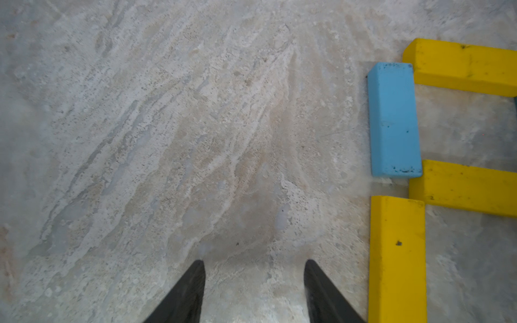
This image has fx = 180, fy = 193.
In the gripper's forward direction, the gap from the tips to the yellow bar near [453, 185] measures five centimetres.
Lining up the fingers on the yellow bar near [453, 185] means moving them fourteen centimetres to the right and two centimetres up.
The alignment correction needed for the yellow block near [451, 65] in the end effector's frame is sixteen centimetres to the right and nine centimetres up.
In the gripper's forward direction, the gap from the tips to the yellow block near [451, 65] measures ten centimetres.
